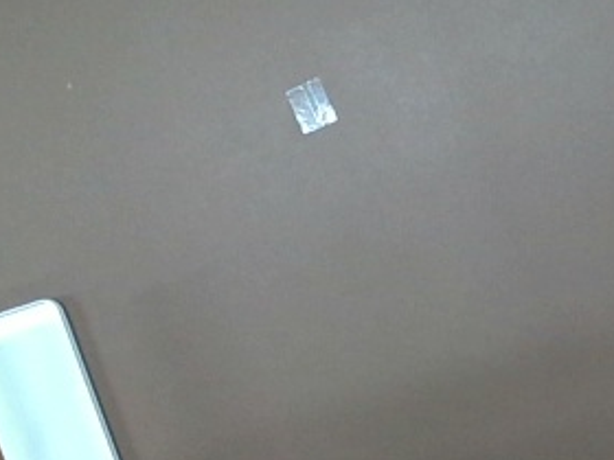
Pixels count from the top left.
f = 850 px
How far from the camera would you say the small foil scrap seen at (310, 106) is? 22.5 inches.
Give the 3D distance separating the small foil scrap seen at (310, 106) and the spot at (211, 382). 7.8 inches.
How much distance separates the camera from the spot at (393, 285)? 22.3 inches.
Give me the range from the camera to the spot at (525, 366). 21.8 inches.
